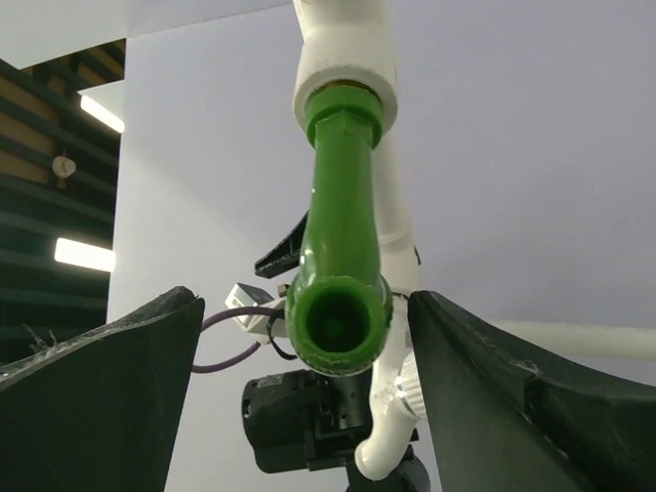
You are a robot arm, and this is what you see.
**Question:** Which one is deeper in the image, point (501, 359) or point (445, 31)?
**Answer:** Point (445, 31).

**Question:** Point (501, 359) and point (6, 108): distance? [cm]
**Answer:** Around 243.3 centimeters.

**Question:** Where along the depth axis is point (583, 268), counting from the camera? [cm]
**Answer:** Around 57.1 centimeters.

**Question:** How far is point (127, 375) from where the picture was taken? [cm]
**Answer:** Around 8.8 centimeters.

**Question:** In three-dimensional space, how far apart are point (583, 268) and point (127, 375)? [cm]
**Answer:** Around 60.6 centimeters.

